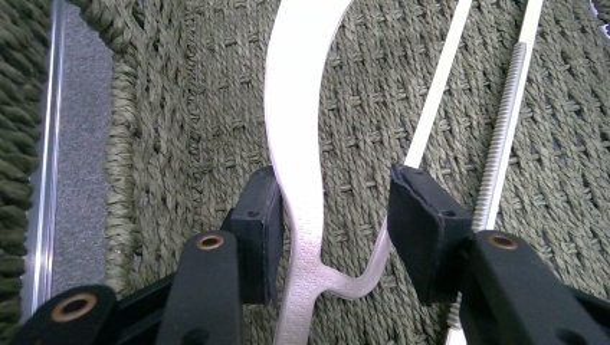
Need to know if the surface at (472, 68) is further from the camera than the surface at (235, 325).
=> Yes
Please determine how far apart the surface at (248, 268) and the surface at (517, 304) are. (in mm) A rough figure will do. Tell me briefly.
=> Best guess: 54 mm.
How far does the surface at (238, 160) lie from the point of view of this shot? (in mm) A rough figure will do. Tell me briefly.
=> I'd say 165 mm.
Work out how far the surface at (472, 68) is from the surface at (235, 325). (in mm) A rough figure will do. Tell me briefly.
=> That's roughly 188 mm.
